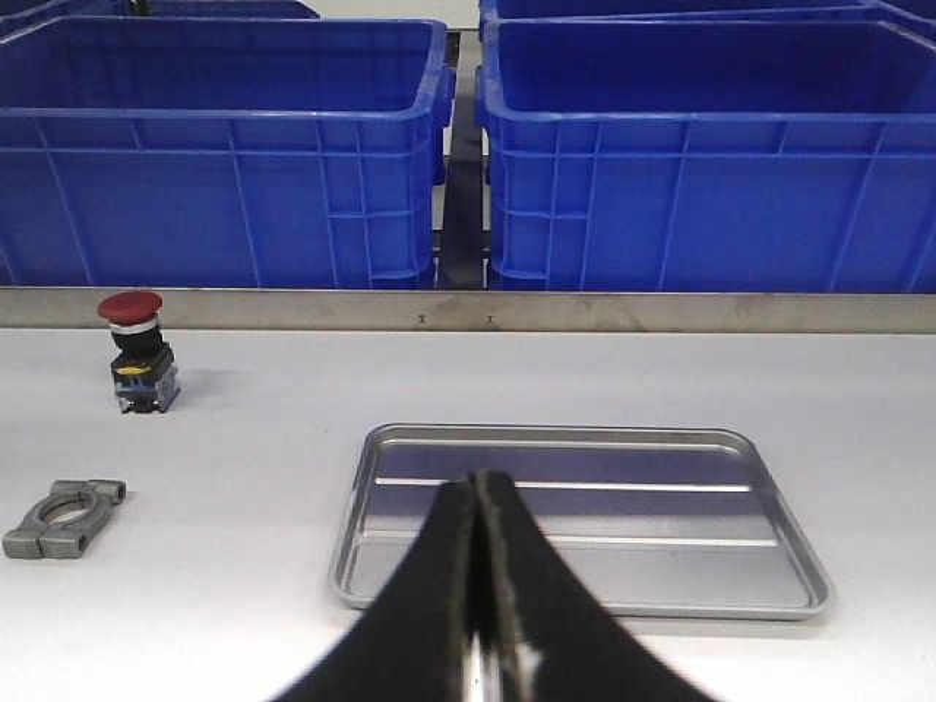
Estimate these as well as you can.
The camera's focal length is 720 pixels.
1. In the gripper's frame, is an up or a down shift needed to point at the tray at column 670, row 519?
down
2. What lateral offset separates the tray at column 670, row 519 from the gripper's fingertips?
right: 107 mm
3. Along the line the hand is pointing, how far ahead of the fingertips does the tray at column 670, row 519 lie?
approximately 235 mm
